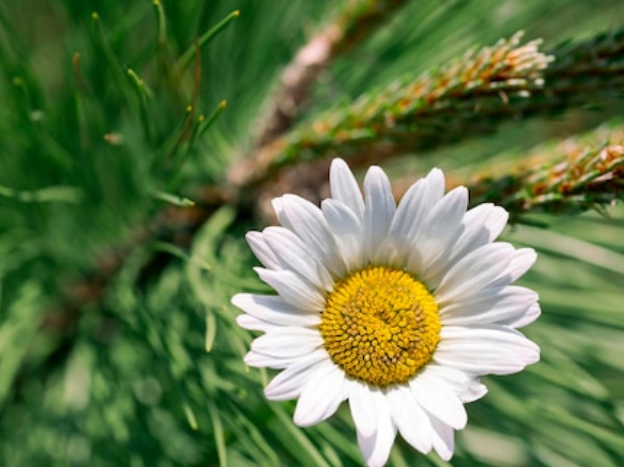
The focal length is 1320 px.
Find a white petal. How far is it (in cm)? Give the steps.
Pixel: (485, 350)
Endpoints: (436, 348), (537, 353)
Size in pixels = √((537 − 436)² + (353 − 348)²) = 101 px
Real size ≈ 1.5 cm
Depth = focal length × real size / size in pixels = 1320 × 1.5 / 101 = 19.6 cm
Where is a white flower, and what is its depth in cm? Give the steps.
Pixel: (389, 308)
Endpoints: (235, 296), (537, 348)
Size in pixels = √((537 − 235)² + (348 − 296)²) = 306 px
Real size ≈ 4.6 cm
Depth = focal length × real size / size in pixels = 1320 × 4.6 / 306 = 19.8 cm
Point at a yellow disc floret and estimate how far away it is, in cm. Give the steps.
Pixel: (380, 325)
Endpoints: (334, 287), (427, 361)
Size in pixels = √((427 − 334)² + (361 − 287)²) = 119 px
Real size ≈ 1.8 cm
Depth = focal length × real size / size in pixels = 1320 × 1.8 / 119 = 20.0 cm
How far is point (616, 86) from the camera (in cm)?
21.1
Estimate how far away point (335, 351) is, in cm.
20.1
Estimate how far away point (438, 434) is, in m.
0.196
